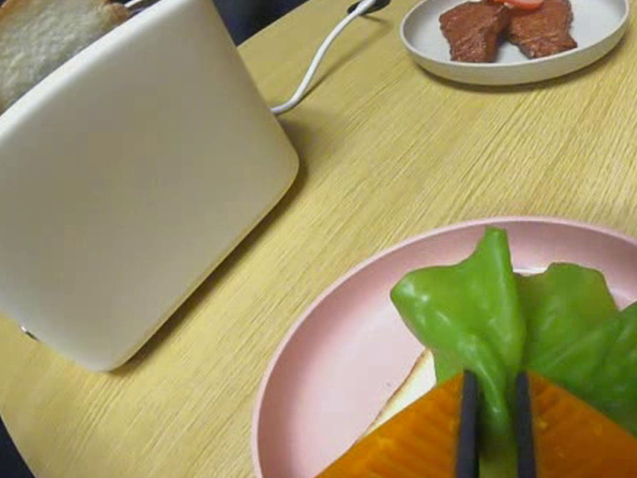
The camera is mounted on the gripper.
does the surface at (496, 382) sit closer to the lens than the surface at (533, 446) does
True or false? false
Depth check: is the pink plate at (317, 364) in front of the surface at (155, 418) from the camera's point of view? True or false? true
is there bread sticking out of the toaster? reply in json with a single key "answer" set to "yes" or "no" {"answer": "yes"}
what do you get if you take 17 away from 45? 45 minus 17 is 28.
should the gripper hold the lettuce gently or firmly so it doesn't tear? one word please gently
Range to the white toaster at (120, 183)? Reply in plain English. The range from the camera to the white toaster at (120, 183) is 24 centimeters.
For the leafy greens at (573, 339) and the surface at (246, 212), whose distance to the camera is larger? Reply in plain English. Between the leafy greens at (573, 339) and the surface at (246, 212), the one lying at greater depth is the surface at (246, 212).
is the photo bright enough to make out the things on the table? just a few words yes, it's bright enough
